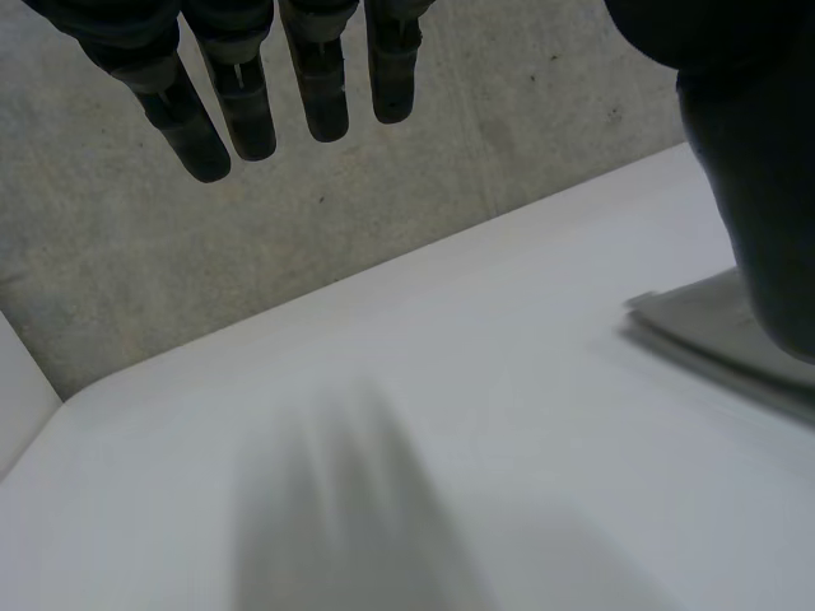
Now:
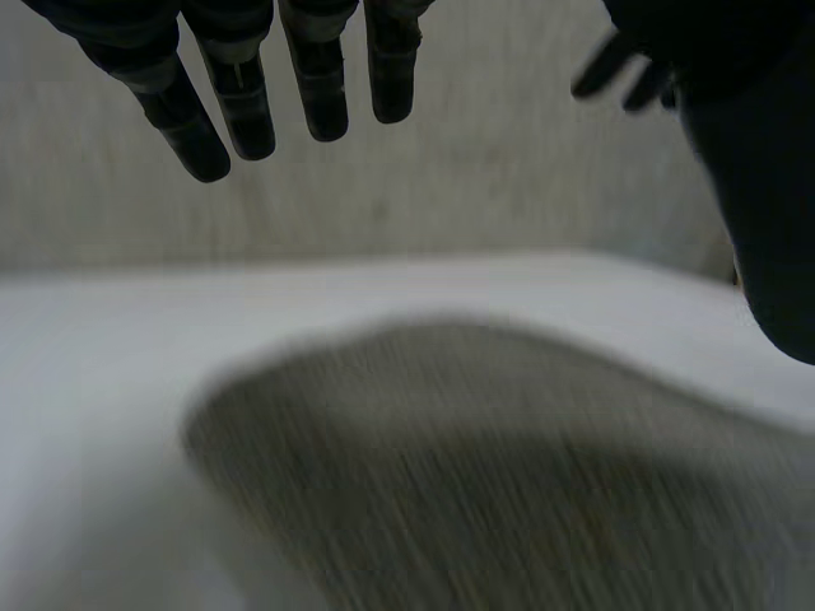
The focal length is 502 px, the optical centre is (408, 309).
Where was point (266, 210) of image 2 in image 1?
[517, 151]
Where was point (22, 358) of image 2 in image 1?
[442, 309]
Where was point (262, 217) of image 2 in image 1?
[515, 158]
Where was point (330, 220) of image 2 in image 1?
[572, 141]
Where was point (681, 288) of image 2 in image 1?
out of view
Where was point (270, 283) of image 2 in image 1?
[550, 212]
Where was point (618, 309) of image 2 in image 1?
out of view
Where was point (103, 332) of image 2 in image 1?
[473, 280]
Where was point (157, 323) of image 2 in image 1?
[505, 263]
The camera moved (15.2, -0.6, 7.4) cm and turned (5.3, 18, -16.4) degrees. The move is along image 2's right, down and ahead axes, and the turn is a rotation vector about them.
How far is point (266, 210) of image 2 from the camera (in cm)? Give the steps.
Match in image 1: (517, 151)
Lens distortion: small
Without the rotation = (517, 151) rotated by (-5.3, -18, 16.4) degrees = (390, 217)
Parallax in x = 390 − 266 = 124 px
Pixels from centre = 390 − 408 = -18 px
Depth = (focal length × move right − pixels from centre × move ahead) ÷ parallax = (502 × 15.2 − (-18) × 7.4) ÷ 124 = (7630.4 − (-133.2)) ÷ 124 = 7763.6 ÷ 124 = 62.6 cm
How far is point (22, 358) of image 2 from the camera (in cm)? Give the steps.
Match in image 1: (442, 309)
Lens distortion: small
Without the rotation = (442, 309) rotated by (-5.3, -18, 16.4) degrees = (275, 343)
Parallax in x = 275 − 22 = 253 px
Pixels from centre = 275 − 408 = -133 px
Depth = (focal length × move right − pixels from centre × move ahead) ÷ parallax = (502 × 15.2 − (-133) × 7.4) ÷ 253 = (7630.4 − (-984.2)) ÷ 253 = 8614.6 ÷ 253 = 34.0 cm
